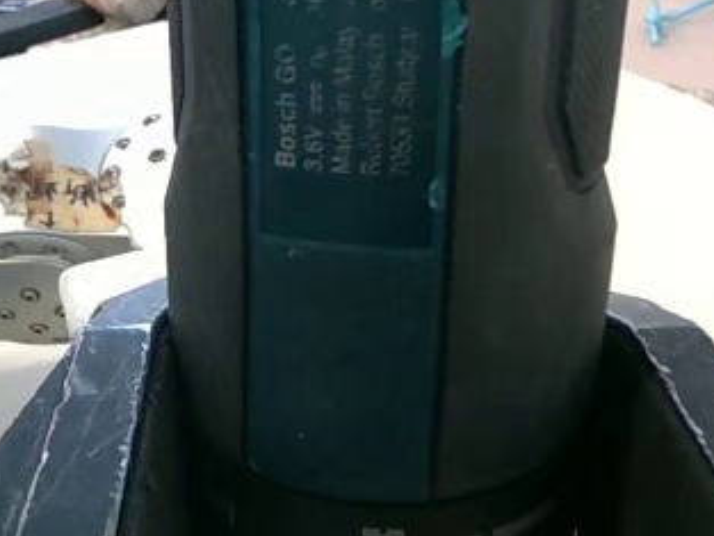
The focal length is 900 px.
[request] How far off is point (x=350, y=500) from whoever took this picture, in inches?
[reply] about 3in
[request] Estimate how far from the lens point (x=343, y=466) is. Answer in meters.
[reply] about 0.07m
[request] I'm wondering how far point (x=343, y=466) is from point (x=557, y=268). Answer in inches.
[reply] about 1in
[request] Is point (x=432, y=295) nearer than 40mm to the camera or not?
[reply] no
